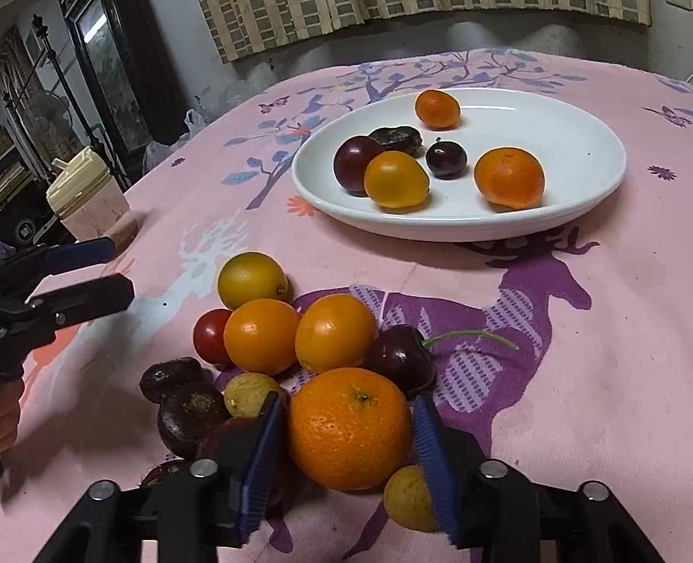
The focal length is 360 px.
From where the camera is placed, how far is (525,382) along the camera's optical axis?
0.421 ft

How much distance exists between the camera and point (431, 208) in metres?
0.223

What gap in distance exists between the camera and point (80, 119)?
1586mm

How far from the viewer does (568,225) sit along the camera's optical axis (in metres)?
0.186

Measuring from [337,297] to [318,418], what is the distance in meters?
0.061

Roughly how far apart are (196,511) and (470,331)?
132 mm

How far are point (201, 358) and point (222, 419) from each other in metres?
0.049

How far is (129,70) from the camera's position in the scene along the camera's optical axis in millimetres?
1162

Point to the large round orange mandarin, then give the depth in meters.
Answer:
(349,427), 0.102 meters

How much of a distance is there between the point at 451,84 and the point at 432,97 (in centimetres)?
15.0

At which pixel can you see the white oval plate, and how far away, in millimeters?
(580, 137), 238 millimeters

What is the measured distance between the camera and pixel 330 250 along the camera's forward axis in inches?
8.82

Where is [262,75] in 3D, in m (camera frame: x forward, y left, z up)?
(1.232, 0.335, 0.834)

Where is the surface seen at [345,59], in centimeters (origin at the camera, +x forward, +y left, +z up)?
(105.0, 0.5, 76.4)

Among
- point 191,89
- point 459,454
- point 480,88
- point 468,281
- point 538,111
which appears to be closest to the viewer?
point 459,454

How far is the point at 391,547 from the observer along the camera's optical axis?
0.326ft

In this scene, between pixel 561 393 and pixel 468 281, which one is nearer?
pixel 561 393

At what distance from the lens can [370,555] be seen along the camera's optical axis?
99 millimetres

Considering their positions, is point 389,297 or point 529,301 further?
point 389,297
